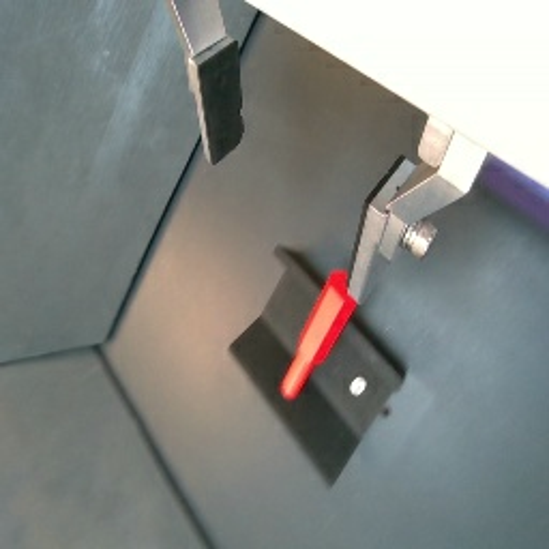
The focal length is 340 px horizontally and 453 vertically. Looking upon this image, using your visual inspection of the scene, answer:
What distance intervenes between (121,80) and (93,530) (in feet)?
1.100

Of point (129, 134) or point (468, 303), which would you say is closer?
point (468, 303)

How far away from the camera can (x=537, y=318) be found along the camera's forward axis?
23.2 cm

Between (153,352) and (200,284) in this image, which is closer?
(200,284)

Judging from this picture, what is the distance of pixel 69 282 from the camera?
37.7 centimetres

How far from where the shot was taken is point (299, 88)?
0.315 metres

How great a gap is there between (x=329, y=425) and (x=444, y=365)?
97 mm

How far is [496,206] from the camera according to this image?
0.802 ft

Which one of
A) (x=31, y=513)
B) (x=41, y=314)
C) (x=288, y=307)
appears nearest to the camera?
(x=288, y=307)

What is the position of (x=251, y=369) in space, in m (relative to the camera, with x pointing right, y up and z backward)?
(-0.014, -0.061, -0.286)

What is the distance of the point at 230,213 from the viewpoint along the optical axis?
34.3 centimetres

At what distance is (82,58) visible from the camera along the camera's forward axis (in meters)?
0.315

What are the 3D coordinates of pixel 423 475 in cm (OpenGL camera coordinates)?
(12.1, -11.8, -25.9)

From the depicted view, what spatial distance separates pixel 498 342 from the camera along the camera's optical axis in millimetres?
241

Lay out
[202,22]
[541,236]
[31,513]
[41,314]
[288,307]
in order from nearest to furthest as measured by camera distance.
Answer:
[202,22]
[541,236]
[288,307]
[31,513]
[41,314]

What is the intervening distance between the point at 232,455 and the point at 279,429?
0.057m

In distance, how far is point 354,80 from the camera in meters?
0.292

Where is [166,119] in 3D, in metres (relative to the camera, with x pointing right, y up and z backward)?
(-0.105, 0.120, -0.343)

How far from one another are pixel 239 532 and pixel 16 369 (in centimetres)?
29.8

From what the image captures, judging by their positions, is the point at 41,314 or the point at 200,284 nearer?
the point at 200,284

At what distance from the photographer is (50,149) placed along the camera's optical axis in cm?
33.4

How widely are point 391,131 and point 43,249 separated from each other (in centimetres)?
36.4

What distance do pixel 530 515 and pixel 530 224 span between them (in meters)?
0.153
